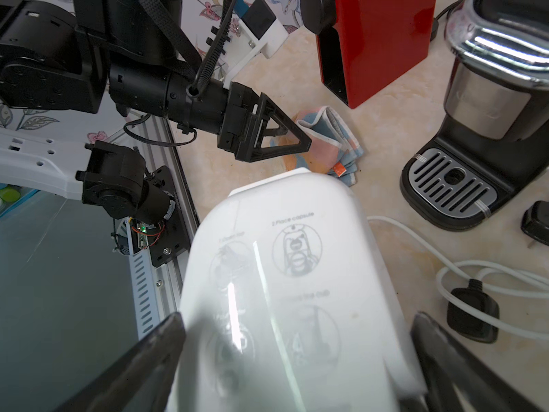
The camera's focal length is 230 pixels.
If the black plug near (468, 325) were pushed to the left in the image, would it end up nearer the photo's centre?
Yes.
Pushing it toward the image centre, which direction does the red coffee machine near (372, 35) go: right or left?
Left.
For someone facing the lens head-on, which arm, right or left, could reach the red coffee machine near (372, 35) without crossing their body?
Left.
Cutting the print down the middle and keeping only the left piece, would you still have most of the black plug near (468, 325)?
No.
